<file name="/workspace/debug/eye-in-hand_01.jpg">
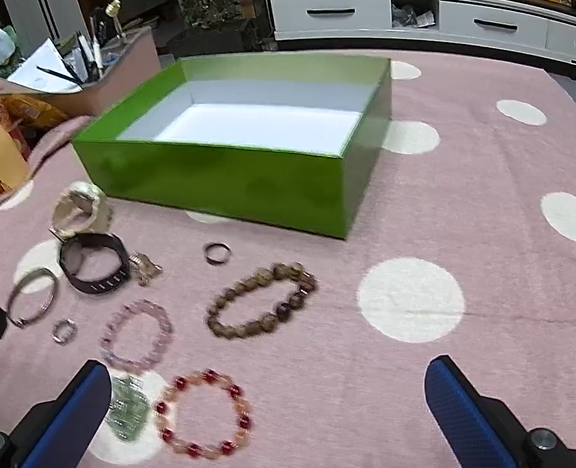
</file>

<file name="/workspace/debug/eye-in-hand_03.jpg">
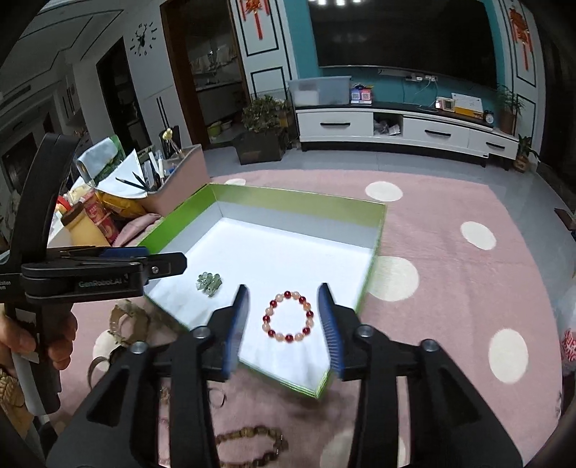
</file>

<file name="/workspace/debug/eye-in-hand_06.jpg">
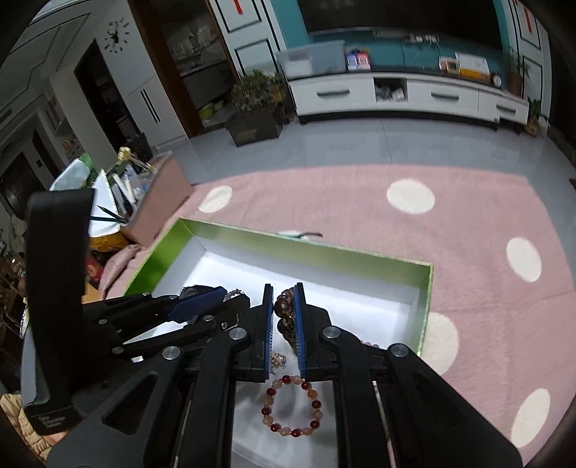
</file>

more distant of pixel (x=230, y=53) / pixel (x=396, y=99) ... pixel (x=230, y=53)
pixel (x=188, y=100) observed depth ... 2.15 m
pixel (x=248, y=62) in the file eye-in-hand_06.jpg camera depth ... 1.49 m
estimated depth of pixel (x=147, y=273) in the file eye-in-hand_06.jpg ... 0.23 m
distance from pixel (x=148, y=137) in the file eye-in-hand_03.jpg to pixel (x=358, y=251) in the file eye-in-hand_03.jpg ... 3.38 m
